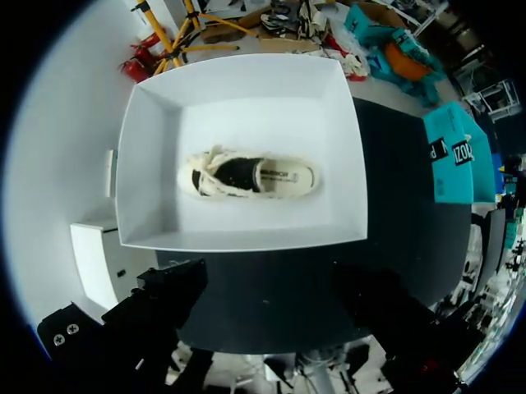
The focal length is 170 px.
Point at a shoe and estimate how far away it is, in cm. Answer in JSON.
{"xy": [218, 172], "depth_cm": 28.3}
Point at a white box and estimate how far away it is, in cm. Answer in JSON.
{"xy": [282, 104], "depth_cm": 34.2}
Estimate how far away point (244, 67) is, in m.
0.234
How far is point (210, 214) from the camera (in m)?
0.344
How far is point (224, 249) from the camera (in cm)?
21.0
